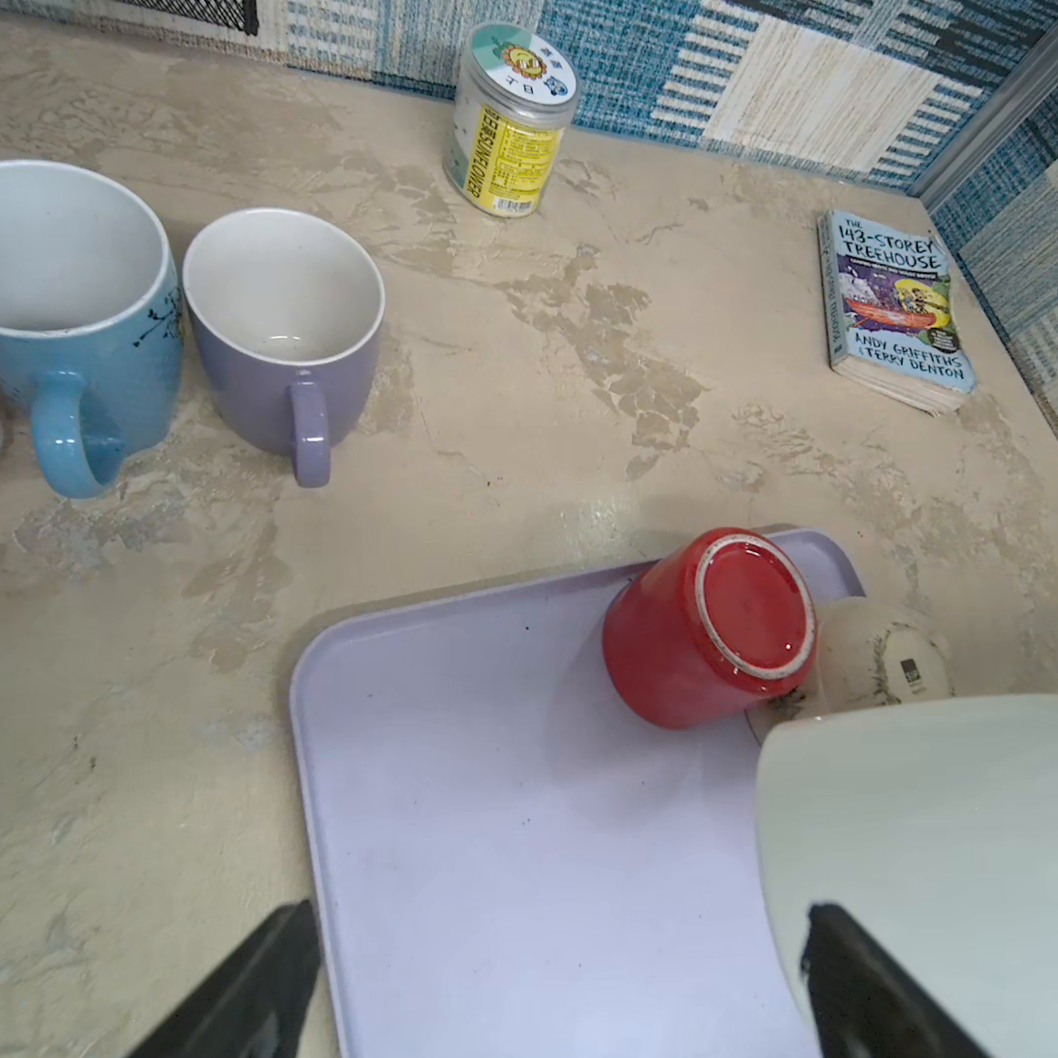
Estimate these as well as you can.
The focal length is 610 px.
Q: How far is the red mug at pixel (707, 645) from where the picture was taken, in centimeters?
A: It's 29 centimeters away.
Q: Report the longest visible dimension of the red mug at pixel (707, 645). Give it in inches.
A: I'd put the red mug at pixel (707, 645) at 5 inches.
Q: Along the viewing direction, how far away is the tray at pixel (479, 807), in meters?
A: 0.30 meters or so.
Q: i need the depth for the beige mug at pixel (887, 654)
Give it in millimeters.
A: The camera is 317 millimeters from the beige mug at pixel (887, 654).
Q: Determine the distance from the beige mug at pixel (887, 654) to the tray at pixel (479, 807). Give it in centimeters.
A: About 22 centimeters, straight-line.
